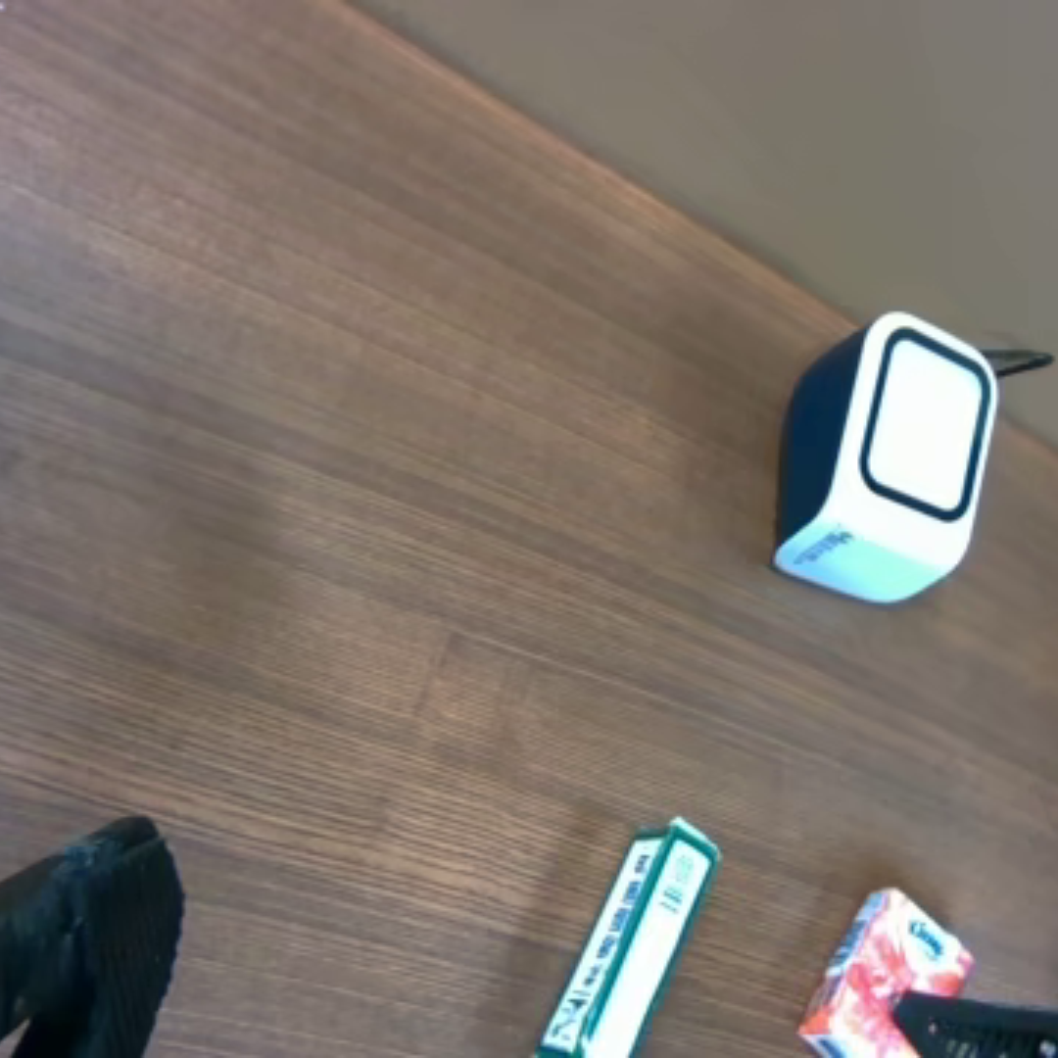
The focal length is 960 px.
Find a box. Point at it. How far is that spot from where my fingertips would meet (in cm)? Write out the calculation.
Where the fingertips would meet: at (645, 868), depth ≈ 9.5 cm
Box: at (662, 883), depth ≈ 36.0 cm
Ahead = object depth - fingertip depth = 36.0 - 9.5 = 26.5 cm
Right of the fingertips ≈ 0.4 cm
Down from the fingertips ≈ 9.9 cm
Straight-line distance = √(ahead² + right² + down²) = √(26.5² + 0.4² + 9.9²) = 28.3 cm
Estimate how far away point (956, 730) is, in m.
0.51
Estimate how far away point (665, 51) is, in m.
0.46
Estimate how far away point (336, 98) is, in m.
0.44
